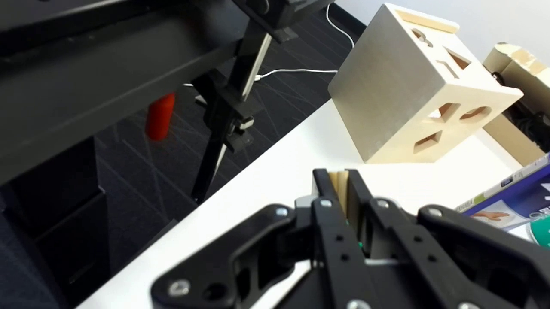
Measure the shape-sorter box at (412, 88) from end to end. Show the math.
Actual size ≈ 20.8 cm
Edges: (354, 144), (461, 42)
Size in the image = sqrt((461 - 354)^2 + (144 - 42)^2) = 148 px
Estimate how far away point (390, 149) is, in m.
0.40
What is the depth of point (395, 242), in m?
0.10
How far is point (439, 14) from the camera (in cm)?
215.0
